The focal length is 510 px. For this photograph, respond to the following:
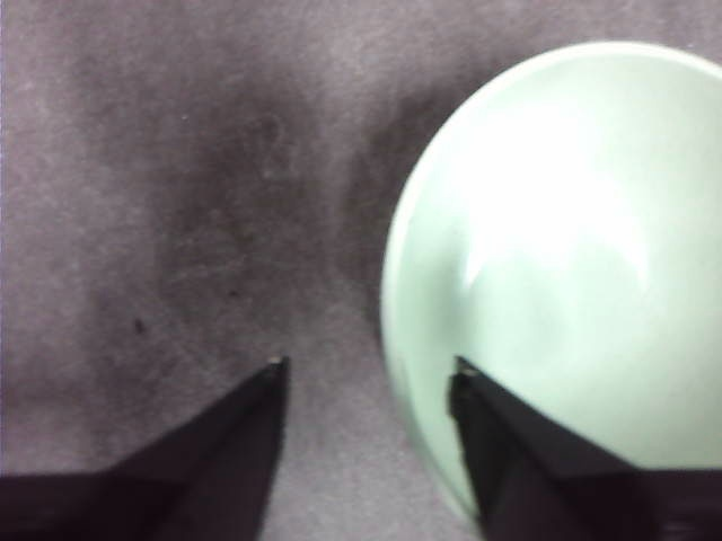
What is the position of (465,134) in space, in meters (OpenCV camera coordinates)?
(0.024, -0.035, 0.129)

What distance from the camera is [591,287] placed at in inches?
7.09

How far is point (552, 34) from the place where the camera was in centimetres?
20.2

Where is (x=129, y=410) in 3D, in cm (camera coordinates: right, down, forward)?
(-7.2, 4.2, 15.4)

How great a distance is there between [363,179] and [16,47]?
11.8cm

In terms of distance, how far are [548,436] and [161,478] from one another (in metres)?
0.06

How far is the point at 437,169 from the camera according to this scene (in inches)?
5.00

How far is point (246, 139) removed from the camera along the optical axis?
0.566 ft

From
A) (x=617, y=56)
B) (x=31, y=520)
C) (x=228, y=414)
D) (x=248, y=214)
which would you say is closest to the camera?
(x=31, y=520)

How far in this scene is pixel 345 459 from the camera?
0.16m

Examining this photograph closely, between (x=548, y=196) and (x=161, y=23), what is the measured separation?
14.3 centimetres

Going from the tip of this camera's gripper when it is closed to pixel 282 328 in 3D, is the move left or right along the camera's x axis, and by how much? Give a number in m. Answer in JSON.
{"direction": "left", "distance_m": 0.028}

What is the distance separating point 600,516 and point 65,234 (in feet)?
0.52

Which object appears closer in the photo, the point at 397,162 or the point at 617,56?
the point at 617,56

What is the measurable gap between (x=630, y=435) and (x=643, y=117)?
99mm

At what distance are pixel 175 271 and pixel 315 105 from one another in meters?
0.07

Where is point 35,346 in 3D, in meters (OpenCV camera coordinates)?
(-0.098, 0.022, 0.151)

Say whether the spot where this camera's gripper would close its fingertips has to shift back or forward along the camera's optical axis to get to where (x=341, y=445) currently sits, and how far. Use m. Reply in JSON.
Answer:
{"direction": "forward", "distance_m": 0.032}

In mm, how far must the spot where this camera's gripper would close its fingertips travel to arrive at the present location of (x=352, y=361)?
37

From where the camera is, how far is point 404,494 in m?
0.17

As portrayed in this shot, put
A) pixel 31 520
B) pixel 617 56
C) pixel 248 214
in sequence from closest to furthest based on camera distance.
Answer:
1. pixel 31 520
2. pixel 617 56
3. pixel 248 214

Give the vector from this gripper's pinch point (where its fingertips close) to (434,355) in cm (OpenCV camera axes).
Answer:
(1.9, -0.2, 1.9)

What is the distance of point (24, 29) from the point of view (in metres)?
0.16

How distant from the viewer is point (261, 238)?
16.9cm

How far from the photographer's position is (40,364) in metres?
0.15

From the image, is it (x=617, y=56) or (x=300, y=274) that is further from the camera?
(x=300, y=274)

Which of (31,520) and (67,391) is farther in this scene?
(67,391)
